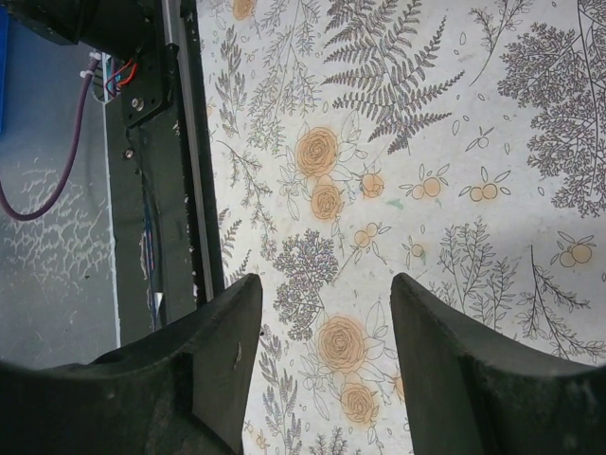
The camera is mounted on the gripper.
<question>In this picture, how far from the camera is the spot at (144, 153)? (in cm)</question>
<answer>44.8 cm</answer>
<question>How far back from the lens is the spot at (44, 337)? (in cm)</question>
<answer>53.5 cm</answer>
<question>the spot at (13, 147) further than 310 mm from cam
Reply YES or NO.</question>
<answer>YES</answer>
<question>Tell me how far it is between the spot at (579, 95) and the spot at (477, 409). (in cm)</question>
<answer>23.1 cm</answer>
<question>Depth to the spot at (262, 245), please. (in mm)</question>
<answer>346 mm</answer>
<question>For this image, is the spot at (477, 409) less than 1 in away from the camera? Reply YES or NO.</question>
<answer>NO</answer>
